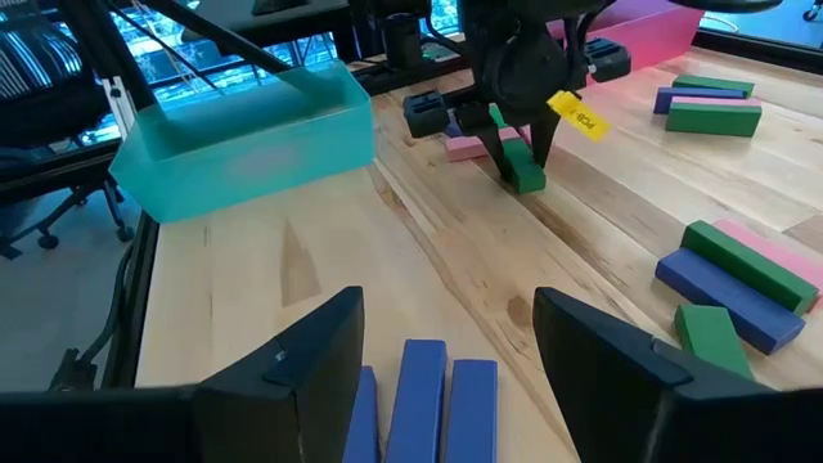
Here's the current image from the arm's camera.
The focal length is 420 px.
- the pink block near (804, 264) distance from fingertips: 267mm
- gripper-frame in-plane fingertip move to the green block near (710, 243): right: 174mm, down: 45mm
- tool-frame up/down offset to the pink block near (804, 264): down: 52mm
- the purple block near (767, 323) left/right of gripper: right
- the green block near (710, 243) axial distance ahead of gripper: 150mm
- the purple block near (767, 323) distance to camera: 226mm
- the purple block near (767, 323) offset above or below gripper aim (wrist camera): down: 71mm
